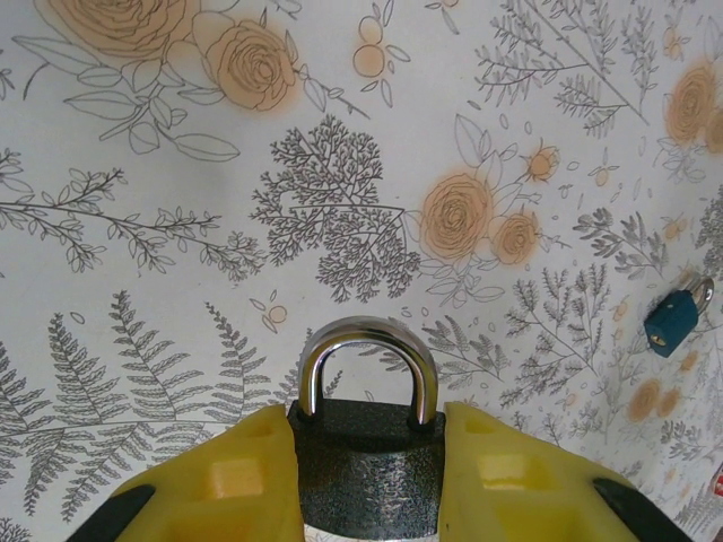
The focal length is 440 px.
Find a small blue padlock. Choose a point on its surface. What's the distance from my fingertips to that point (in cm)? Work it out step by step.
Where the fingertips would meet: at (373, 432), depth ≈ 9.4 cm
Small blue padlock: at (676, 320), depth ≈ 30.2 cm
Ahead = object depth − fingertip depth = 30.2 − 9.4 = 20.8 cm
Right of the fingertips ≈ 21.3 cm
Down from the fingertips ≈ -0.1 cm
Distance = √(ahead² + right² + down²) = √(20.8² + 21.3² + (-0.1)²) = 29.8 cm
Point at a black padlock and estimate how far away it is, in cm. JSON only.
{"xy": [367, 469], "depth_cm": 7.9}
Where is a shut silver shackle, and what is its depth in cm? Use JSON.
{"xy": [367, 335], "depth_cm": 8.3}
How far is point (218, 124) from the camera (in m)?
0.145
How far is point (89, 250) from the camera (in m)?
0.139
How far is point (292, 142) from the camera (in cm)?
15.8
